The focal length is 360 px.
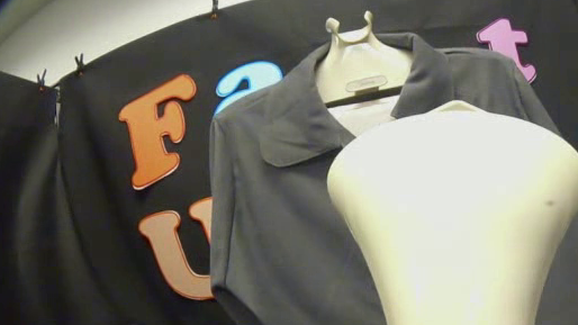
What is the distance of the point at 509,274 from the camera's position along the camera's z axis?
84 millimetres

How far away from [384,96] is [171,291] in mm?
1074

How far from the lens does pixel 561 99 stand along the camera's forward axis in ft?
3.163

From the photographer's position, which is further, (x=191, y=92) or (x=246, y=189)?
(x=191, y=92)

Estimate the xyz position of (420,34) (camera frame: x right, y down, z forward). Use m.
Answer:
(0.366, -0.485, 1.052)

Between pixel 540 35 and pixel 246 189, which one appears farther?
pixel 540 35

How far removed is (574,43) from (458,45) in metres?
0.501

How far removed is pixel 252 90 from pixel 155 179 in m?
0.433

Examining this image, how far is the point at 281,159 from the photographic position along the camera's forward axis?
42.1 cm

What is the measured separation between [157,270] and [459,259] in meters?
1.254

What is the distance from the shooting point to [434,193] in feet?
0.336

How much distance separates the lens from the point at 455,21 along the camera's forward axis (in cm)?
104.6

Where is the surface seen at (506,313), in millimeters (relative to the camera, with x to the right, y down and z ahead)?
(59, 50, 80)

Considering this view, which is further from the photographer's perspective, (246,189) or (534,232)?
(246,189)

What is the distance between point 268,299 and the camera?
0.399 metres

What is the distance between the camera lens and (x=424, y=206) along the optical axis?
0.336 ft

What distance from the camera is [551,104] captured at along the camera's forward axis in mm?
968
